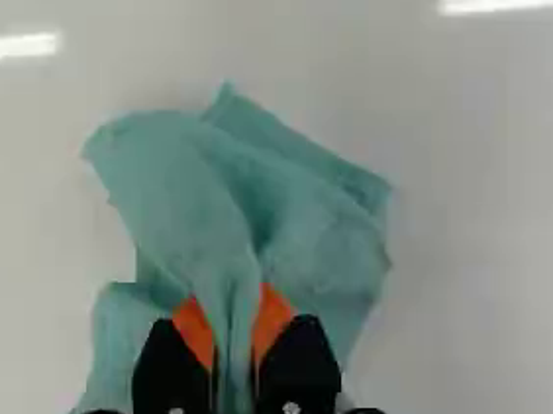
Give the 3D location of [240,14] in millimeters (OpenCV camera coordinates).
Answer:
(-22, -112, 278)

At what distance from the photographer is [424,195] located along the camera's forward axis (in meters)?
0.273

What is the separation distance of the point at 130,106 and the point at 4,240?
0.116 meters

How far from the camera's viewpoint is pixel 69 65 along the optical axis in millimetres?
280

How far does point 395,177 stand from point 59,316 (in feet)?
0.716

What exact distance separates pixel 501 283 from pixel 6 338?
0.975 feet

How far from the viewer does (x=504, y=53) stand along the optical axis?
274 millimetres

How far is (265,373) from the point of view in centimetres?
12.7

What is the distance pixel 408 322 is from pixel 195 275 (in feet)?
0.535

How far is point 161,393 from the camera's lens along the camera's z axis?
12.1 centimetres

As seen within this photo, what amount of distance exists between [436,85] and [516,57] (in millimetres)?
45

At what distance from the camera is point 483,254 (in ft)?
0.893

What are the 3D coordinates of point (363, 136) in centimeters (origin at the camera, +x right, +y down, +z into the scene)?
(4.9, -4.0, 27.5)

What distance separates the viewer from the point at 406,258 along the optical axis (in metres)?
0.273

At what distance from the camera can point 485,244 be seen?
27.2 cm

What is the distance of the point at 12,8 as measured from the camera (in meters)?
0.281

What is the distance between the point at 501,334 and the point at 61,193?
269 mm

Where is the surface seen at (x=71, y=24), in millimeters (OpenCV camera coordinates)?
(-126, -112, 280)
